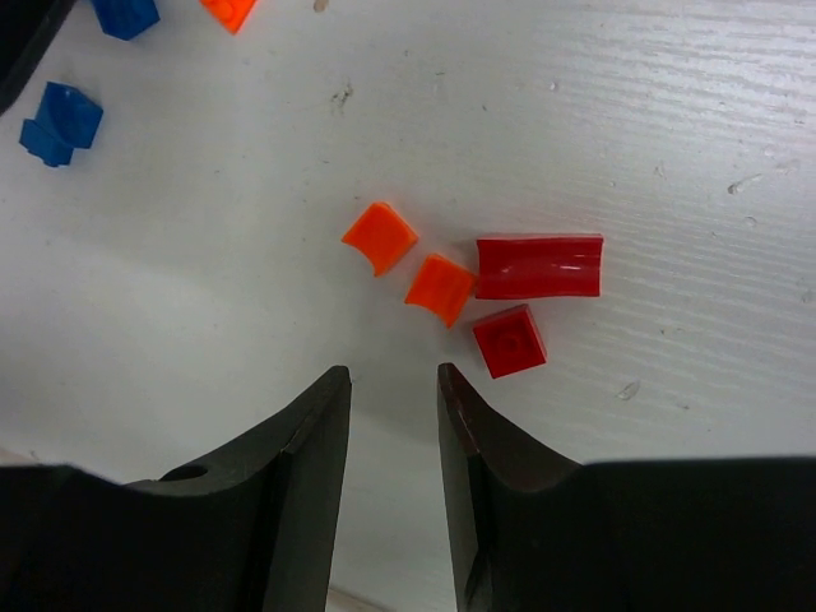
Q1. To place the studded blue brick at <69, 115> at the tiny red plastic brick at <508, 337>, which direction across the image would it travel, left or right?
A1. right

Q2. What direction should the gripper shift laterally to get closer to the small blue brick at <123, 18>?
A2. left

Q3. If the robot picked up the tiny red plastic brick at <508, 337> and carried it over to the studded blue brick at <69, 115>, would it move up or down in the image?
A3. up

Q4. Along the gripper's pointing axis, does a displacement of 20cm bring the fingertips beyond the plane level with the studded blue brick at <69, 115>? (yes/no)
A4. yes

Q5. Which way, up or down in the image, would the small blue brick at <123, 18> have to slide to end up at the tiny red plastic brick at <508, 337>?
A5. down

